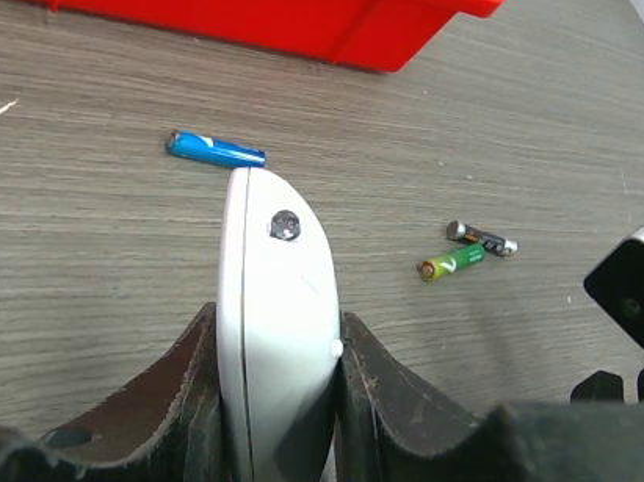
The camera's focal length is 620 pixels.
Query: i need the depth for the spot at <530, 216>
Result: About 0.380m.
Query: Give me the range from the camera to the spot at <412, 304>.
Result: About 0.289m.
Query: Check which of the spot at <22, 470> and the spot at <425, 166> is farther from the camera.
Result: The spot at <425, 166>.
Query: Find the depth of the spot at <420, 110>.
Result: About 0.376m.
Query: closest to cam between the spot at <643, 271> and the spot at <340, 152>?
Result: The spot at <643, 271>.
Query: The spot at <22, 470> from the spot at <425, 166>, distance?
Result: About 0.326m.
